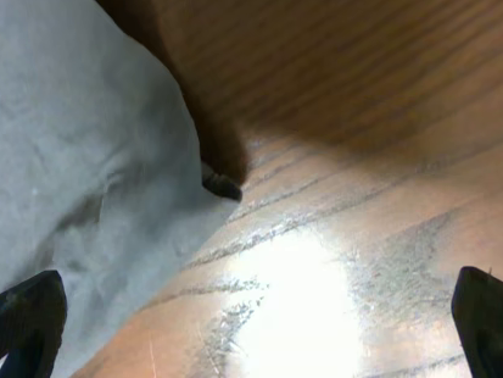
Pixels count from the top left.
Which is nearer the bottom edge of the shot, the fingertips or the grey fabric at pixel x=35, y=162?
the fingertips

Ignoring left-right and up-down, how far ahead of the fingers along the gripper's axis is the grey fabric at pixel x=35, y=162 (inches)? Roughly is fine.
3 in

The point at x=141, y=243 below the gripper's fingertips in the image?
no

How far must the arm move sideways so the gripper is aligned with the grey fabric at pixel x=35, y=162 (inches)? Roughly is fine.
left by 4 in

